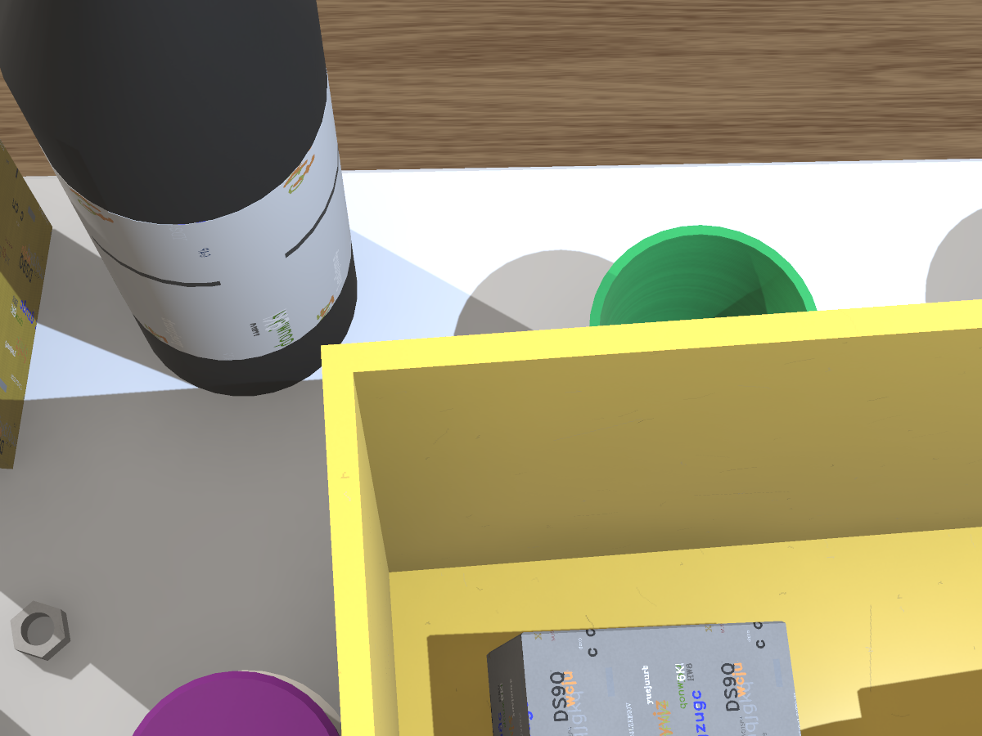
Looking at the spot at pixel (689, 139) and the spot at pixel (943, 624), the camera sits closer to the spot at pixel (943, 624).
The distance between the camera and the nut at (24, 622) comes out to 51.8 cm.
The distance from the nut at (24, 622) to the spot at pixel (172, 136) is 21.6 cm.
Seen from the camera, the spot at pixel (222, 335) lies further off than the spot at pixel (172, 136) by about 12.2 cm.
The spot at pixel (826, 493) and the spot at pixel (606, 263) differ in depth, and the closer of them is the spot at pixel (826, 493).
